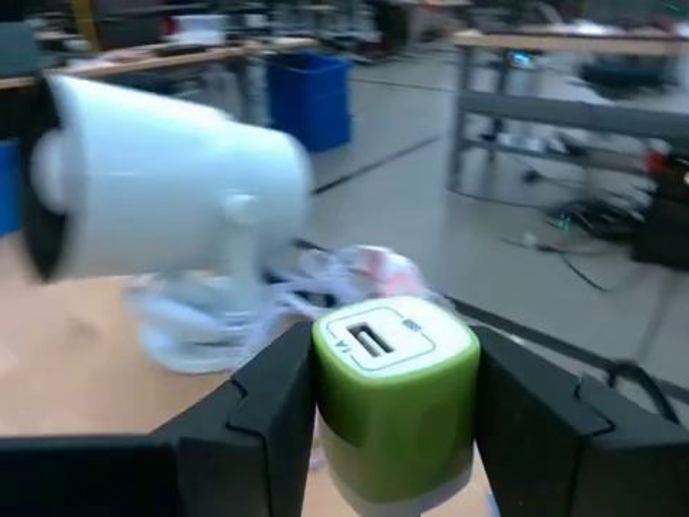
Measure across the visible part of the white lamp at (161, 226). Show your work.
Real span ≈ 14.6 cm
Edge pixels: (24, 177), (263, 263)
Apparent span = sqrt((263 - 24)^2 + (263 - 177)^2) = 254 px
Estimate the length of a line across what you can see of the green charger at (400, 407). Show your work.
Real span ≈ 2.9 cm
Edge pixels: (319, 407), (472, 407)
Apparent span = 472 - 319 = 153 px
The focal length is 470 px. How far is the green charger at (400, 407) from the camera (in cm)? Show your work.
Depth = focal length * real span / apparent span = 470 * 2.9 / 153 = 8.9 cm
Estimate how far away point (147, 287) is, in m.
0.277
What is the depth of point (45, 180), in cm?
25.9
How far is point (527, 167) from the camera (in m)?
2.984
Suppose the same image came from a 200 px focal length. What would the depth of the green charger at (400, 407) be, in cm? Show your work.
Depth = focal length * real span / apparent span = 200 * 2.9 / 153 = 3.8 cm
